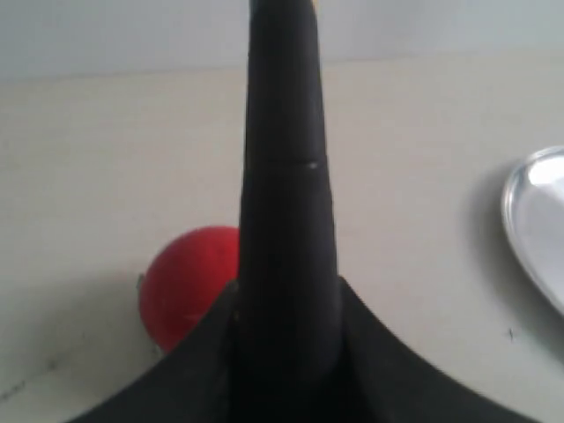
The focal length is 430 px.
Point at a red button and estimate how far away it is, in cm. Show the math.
Location: (187, 284)
Edges: (144, 327), (230, 226)
Size in pixels = sqrt((230 - 144)**2 + (327 - 226)**2) = 133 px
True size ~ 7.4 cm
Distance from the camera = focal length * true size / size in pixels = 430 * 7.4 / 133 = 23.9 cm
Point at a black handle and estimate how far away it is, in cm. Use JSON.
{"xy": [286, 221], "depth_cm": 8.5}
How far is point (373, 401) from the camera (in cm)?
6.1
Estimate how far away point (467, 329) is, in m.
0.300
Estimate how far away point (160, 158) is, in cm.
40.2
